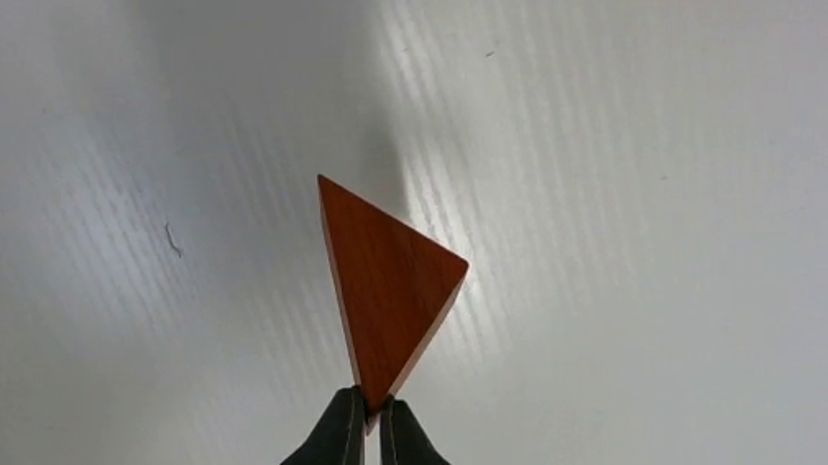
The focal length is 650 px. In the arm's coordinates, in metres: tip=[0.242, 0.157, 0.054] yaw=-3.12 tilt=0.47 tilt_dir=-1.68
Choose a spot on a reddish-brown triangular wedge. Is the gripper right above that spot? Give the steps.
Reddish-brown triangular wedge: at (388, 288)
Going straight down, the gripper lands at: (354, 301)
Offset right in the image ≈ 0.006 m
Offset up in the image ≈ 0.028 m
Image right, in the arm's axes = (cos(yaw), sin(yaw)) = (cos(-3.12), sin(-3.12)) = (-1.000, -0.022)
Image up, in the arm's axes = (-sin(yaw), cos(yaw)) = (0.022, -1.000)
Move = offset right * image right + offset up * image up = 0.006 * (-1.000, -0.022) + 0.028 * (0.022, -1.000) = (-0.005, -0.028) m
Target = tip + move = (0.242, 0.157) + (-0.005, -0.028) = (0.237, 0.129) m
Distance to move = sqrt((-0.005)^2 + (-0.028)^2) = 0.028 m
Lined up (within 0.02 m)? 0.028 >= 0.02, so no
